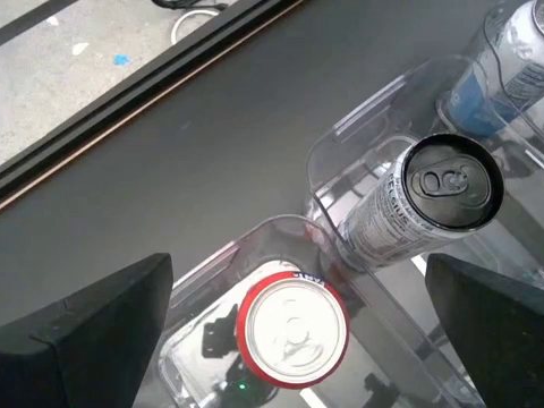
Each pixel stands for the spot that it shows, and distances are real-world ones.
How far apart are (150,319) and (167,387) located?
24.5cm

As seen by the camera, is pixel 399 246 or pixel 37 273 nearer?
pixel 399 246

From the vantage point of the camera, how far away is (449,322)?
96mm

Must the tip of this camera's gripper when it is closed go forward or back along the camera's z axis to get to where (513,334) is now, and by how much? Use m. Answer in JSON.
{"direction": "back", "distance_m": 0.034}

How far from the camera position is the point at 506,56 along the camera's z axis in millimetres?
293

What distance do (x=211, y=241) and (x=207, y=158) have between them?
0.08 metres

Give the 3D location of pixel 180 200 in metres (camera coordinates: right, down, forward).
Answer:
(-0.085, -0.004, 0.344)

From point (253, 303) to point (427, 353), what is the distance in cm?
19.4

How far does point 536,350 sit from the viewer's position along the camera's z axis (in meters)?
0.07

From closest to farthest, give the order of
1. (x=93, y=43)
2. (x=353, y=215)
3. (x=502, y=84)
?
(x=353, y=215) → (x=502, y=84) → (x=93, y=43)

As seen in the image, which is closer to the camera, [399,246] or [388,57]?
[399,246]

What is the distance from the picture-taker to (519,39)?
0.906ft

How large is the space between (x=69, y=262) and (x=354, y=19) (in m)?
0.39

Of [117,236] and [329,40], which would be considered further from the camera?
[329,40]

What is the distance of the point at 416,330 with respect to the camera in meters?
0.31

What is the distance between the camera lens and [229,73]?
1.269 ft

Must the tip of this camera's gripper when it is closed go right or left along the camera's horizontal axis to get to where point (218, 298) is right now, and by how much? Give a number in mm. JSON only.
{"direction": "left", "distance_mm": 57}

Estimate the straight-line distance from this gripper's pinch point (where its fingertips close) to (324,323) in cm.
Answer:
10.0

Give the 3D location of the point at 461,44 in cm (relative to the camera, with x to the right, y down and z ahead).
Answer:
(21.2, -17.8, 40.8)

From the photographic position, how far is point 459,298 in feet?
0.30

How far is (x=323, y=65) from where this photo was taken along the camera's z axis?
1.293 ft

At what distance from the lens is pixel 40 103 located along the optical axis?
1.32 meters

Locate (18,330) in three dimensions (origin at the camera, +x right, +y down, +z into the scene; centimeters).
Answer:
(-4.2, 2.1, 6.0)

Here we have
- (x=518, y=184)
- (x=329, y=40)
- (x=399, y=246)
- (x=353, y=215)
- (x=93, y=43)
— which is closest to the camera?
(x=399, y=246)

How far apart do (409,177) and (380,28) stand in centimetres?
29.3

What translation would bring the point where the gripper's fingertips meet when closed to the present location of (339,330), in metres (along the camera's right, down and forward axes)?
(0.026, 0.048, 0.087)

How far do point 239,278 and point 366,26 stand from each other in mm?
310
